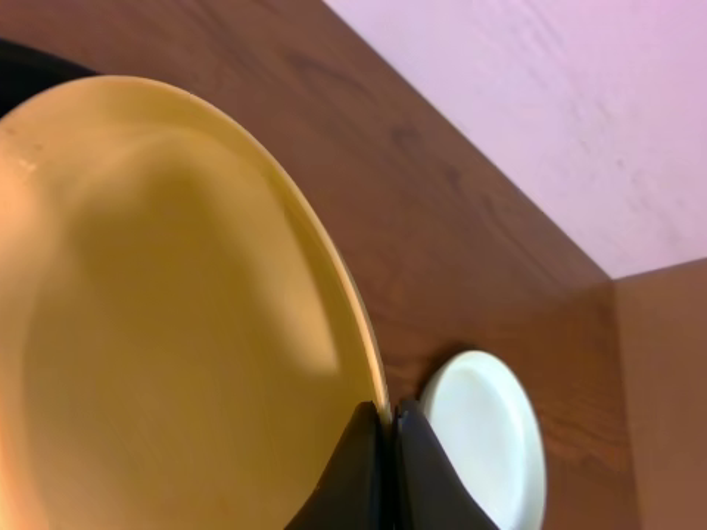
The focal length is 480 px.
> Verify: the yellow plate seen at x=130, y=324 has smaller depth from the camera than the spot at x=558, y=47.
yes
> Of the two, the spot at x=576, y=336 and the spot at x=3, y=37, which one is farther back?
the spot at x=576, y=336
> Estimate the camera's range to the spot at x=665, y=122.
0.547 meters
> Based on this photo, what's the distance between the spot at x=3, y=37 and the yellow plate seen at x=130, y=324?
0.236 meters
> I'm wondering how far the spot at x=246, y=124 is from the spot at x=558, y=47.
0.342 meters
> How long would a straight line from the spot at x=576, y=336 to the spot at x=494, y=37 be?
0.424 meters
